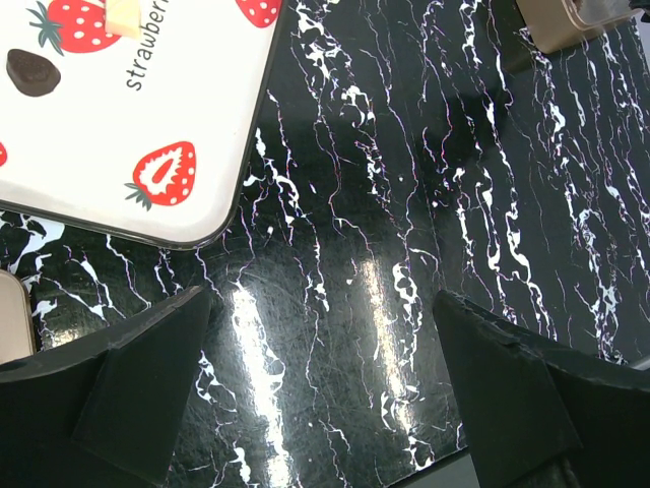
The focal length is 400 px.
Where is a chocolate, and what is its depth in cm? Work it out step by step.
Position in the image: (35, 75)
Edge pixels: (21, 92), (39, 55)
Size in pixels = sqrt((39 - 21)**2 + (92 - 55)**2) = 41 px
Actual size ~ 3.2 cm
Distance = focal length * actual size / size in pixels = 400 * 3.2 / 41 = 31.2 cm
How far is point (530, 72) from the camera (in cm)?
53.0
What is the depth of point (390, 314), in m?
0.395
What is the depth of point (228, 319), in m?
0.333
